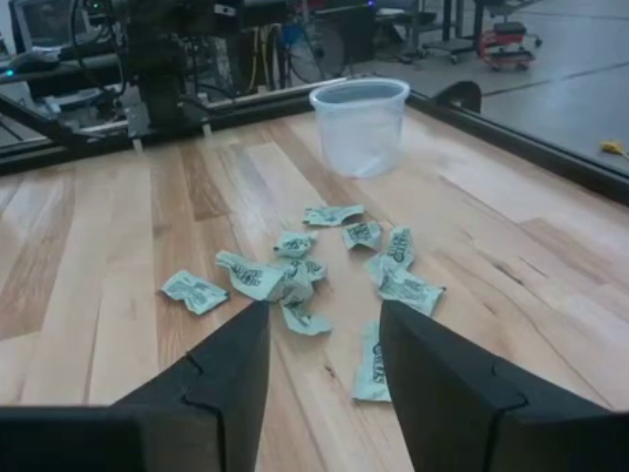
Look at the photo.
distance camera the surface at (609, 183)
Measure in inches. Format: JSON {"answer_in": 16.7}
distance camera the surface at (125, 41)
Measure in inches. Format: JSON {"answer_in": 23.2}
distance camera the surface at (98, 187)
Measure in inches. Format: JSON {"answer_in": 21.6}
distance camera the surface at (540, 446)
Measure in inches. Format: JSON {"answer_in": 2.0}
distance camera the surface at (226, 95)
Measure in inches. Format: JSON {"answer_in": 29.7}
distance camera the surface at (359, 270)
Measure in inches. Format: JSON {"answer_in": 14.1}
